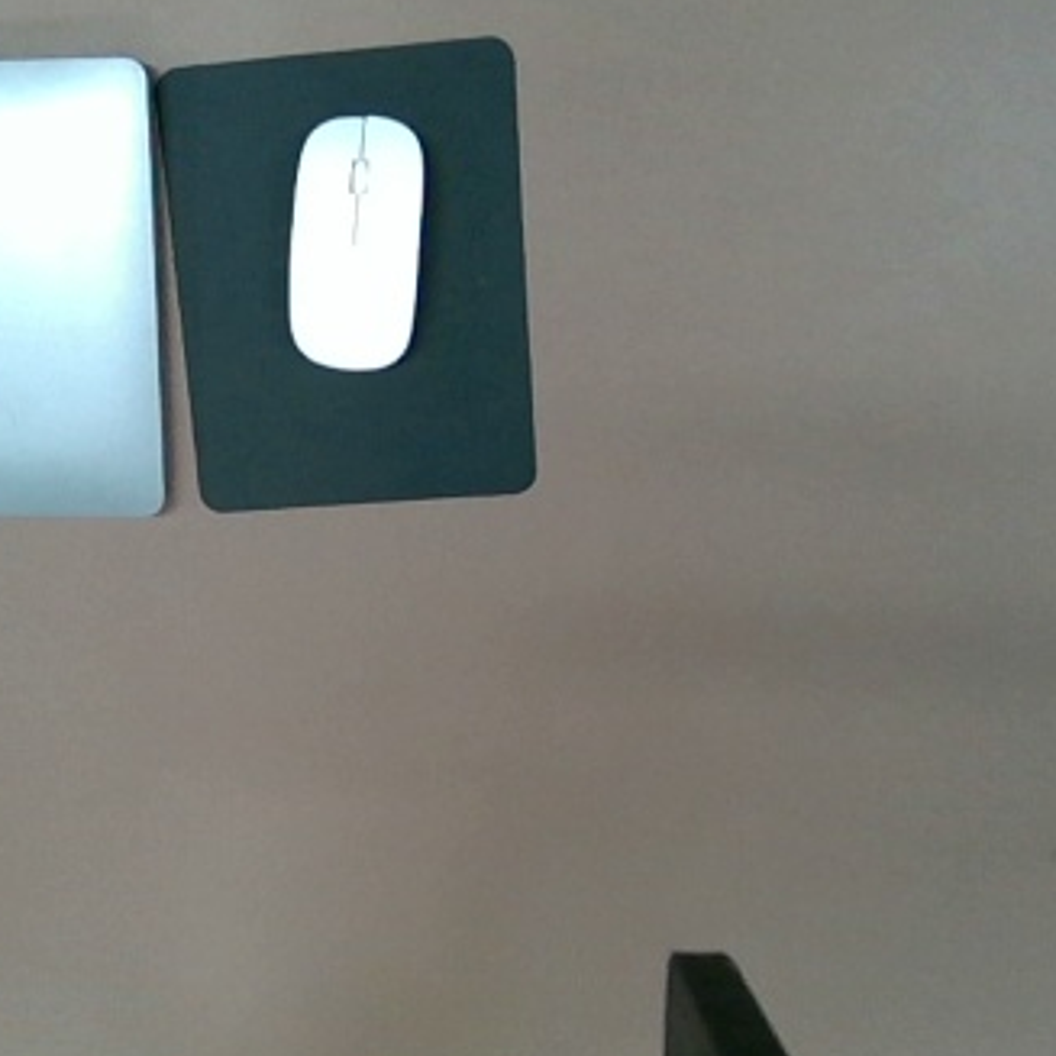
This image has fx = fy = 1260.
How wide does the hand have to open to take the mouse at (356, 243)? (in millimetres)
Answer: Roughly 59 mm
How long do you think the mouse at (356, 243) is? (in millimetres)
Answer: Roughly 113 mm
